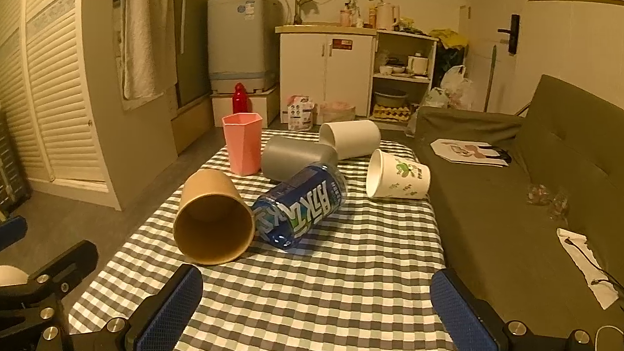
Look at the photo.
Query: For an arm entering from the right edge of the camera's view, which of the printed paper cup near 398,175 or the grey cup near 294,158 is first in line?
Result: The printed paper cup.
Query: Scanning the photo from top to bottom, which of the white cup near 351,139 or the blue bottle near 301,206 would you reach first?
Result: The white cup.
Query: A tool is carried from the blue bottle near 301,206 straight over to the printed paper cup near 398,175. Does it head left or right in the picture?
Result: Right.
